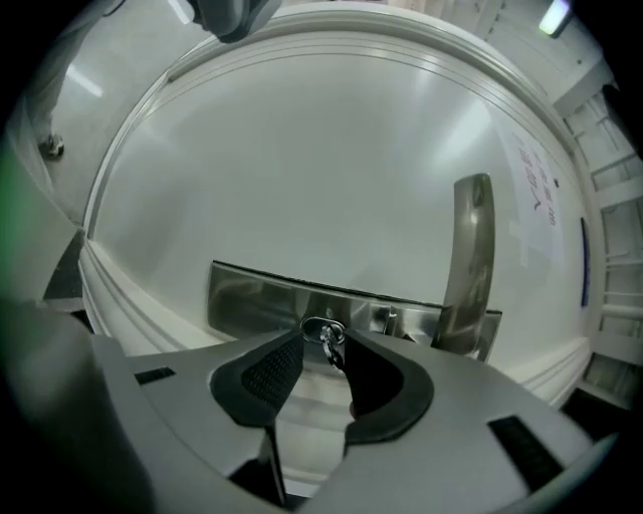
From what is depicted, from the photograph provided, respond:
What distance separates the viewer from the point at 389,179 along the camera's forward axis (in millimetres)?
136

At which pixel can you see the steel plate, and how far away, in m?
(251, 296), 0.128 m

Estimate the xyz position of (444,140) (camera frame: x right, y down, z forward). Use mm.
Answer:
(153, -148, 132)

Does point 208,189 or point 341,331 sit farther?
point 208,189

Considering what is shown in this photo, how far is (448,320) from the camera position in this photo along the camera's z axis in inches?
2.60

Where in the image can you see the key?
(329, 339)

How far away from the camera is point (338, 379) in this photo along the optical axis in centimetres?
11.7

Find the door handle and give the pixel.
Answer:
[472,255]

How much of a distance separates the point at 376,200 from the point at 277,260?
10.9cm

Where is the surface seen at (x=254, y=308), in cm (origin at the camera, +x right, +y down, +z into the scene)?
(-6.3, 4.8, 12.7)

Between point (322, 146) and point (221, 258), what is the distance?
0.535 feet

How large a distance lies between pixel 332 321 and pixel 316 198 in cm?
11.3

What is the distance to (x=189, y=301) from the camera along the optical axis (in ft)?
0.462

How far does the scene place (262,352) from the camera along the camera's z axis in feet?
0.213

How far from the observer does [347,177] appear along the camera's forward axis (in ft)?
0.458

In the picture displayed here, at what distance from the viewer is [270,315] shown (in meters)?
0.125

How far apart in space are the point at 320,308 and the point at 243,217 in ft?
0.392

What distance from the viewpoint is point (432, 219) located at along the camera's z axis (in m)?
0.129

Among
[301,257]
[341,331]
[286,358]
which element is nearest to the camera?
[286,358]
